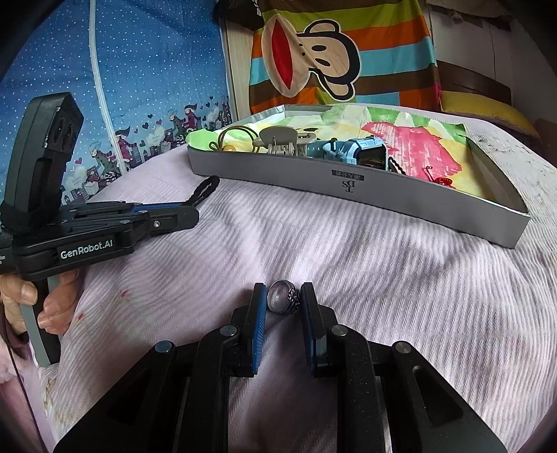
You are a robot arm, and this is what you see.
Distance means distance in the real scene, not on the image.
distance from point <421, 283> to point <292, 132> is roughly 14.8 centimeters
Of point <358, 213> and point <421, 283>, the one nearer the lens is point <421, 283>.
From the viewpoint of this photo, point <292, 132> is 16.6 centimeters away.
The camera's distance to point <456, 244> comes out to 10.7 centimeters.
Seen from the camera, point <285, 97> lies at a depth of 111.3 centimeters.
